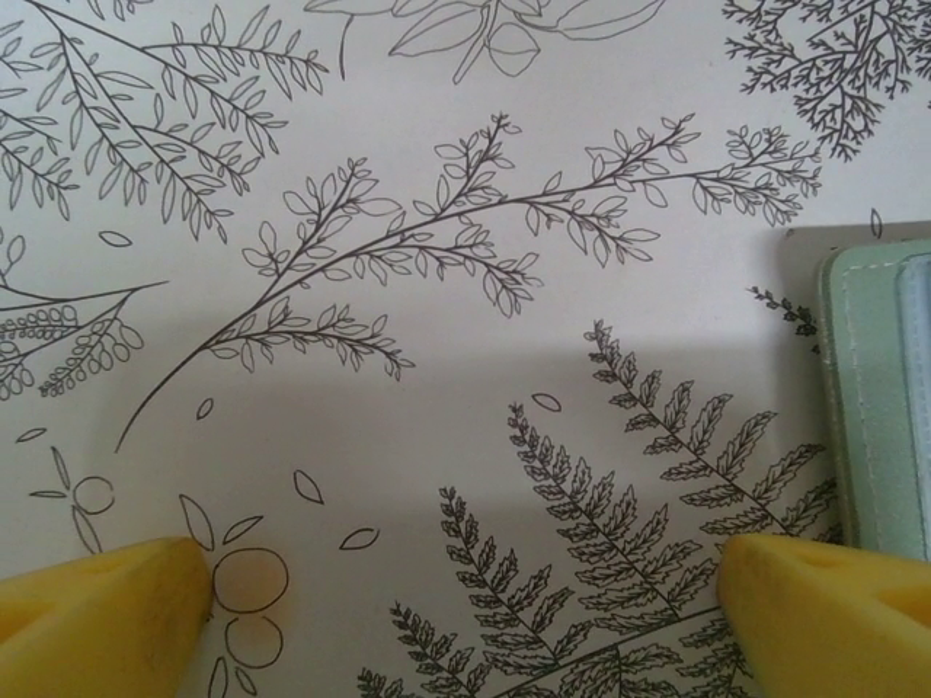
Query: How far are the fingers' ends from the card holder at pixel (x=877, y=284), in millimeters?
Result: Distance is 78 mm.
